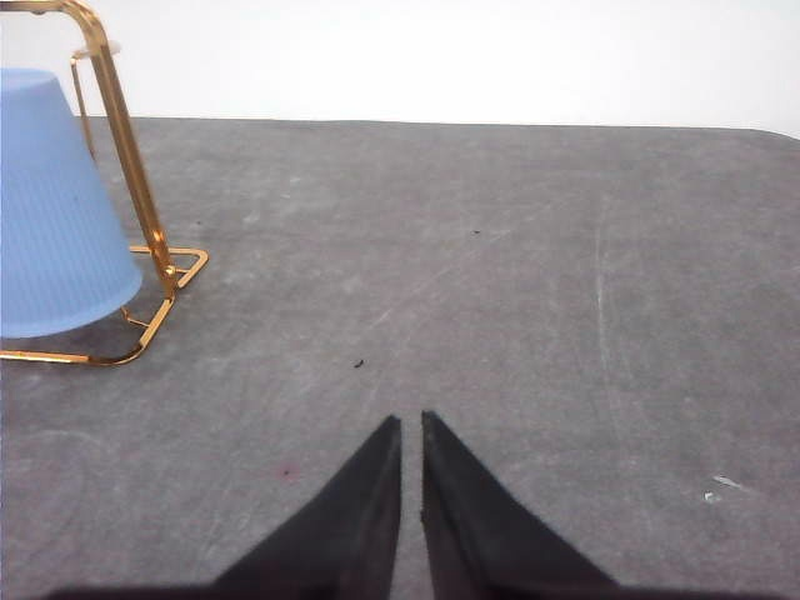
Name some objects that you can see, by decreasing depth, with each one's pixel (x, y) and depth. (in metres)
- gold metal stand: [173, 279], 0.357 m
- blue lampshade: [66, 263], 0.265 m

